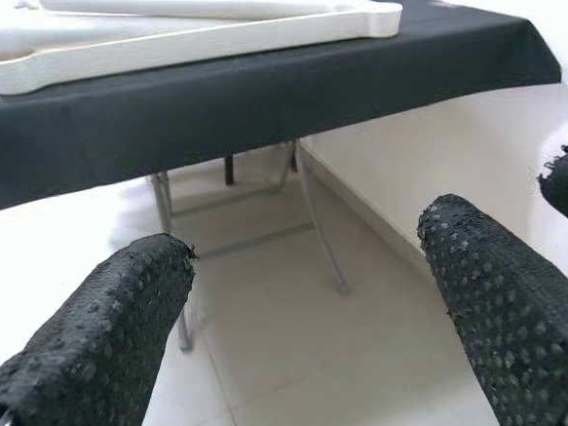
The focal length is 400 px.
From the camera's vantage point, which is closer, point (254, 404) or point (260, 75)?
point (260, 75)

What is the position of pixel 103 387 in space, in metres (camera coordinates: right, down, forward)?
(-0.029, 0.028, 0.063)

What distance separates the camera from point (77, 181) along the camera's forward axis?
43.4 centimetres

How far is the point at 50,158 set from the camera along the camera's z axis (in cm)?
41.8

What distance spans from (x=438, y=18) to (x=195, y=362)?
33.84 inches

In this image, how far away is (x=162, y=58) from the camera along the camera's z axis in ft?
1.524

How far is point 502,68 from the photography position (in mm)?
582

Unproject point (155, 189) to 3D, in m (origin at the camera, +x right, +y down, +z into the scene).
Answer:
(-0.328, -0.060, 1.010)

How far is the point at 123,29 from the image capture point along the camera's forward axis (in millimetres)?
442

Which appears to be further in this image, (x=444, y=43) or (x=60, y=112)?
(x=444, y=43)

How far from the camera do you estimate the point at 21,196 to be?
0.419 m

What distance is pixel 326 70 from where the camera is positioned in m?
0.493

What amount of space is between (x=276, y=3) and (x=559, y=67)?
1.458 ft

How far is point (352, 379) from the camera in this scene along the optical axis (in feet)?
2.912

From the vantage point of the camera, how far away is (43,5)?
0.414m

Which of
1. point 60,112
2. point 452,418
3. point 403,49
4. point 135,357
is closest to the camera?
point 135,357

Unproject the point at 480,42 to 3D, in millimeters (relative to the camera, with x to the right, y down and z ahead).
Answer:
(277, -240, 555)

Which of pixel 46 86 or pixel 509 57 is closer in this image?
pixel 46 86

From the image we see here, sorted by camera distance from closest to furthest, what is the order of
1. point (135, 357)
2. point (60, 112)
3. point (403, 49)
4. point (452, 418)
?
1. point (135, 357)
2. point (60, 112)
3. point (403, 49)
4. point (452, 418)

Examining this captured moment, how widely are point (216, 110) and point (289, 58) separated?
0.114m

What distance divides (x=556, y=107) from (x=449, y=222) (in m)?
0.705

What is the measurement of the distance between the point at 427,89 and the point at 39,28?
0.480 m
